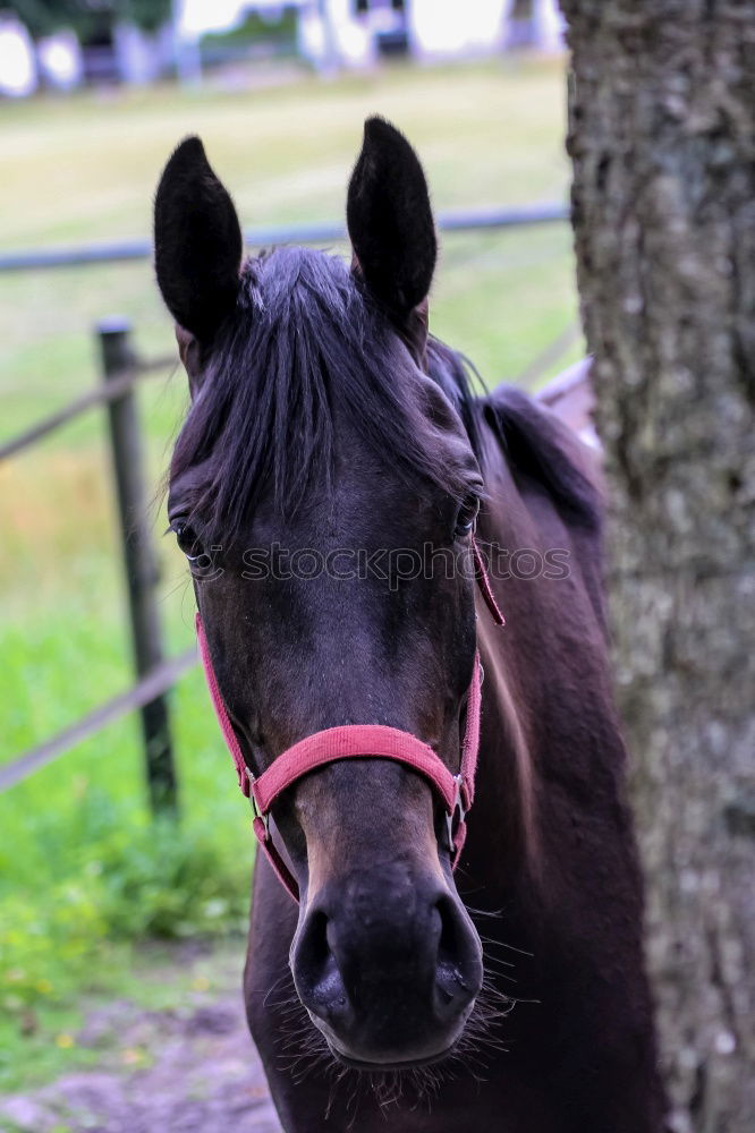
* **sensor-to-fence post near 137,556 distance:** 481 centimetres.
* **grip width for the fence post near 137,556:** 8 centimetres.
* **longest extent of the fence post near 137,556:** 125 centimetres.
